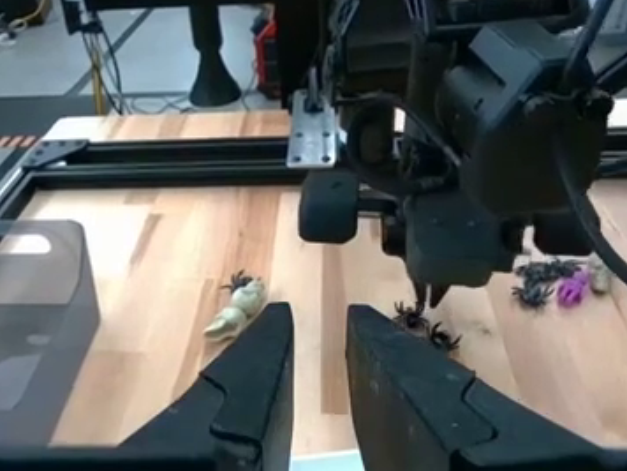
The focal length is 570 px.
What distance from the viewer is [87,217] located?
22.19 inches

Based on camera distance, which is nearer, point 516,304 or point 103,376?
point 103,376

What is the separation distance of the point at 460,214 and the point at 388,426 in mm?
245

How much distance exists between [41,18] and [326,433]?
4.335m

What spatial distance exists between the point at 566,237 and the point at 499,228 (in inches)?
2.03

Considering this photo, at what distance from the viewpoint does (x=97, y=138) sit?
0.695m

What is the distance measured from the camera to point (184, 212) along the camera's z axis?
56.7cm

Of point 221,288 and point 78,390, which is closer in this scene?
point 78,390

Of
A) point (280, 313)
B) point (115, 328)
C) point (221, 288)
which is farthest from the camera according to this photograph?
point (221, 288)

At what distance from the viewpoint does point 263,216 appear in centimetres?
55.8

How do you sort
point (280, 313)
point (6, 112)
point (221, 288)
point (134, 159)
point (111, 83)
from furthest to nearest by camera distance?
point (6, 112) > point (111, 83) > point (134, 159) > point (221, 288) > point (280, 313)

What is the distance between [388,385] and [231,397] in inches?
0.91

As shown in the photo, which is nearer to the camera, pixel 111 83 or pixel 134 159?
pixel 134 159

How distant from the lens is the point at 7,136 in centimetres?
263.2

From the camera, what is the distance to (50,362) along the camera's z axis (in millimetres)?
359

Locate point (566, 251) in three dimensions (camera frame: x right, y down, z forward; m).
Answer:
(0.146, 0.009, 0.342)

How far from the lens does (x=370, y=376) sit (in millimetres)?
88

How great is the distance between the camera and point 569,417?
373mm

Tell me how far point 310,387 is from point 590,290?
239 millimetres

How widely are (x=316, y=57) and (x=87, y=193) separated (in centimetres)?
42.9

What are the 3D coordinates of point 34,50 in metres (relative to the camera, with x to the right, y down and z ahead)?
(-1.818, -1.204, 3.553)

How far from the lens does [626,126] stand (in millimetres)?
635

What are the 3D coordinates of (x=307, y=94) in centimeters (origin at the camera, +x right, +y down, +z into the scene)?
(-0.9, -17.9, 72.4)
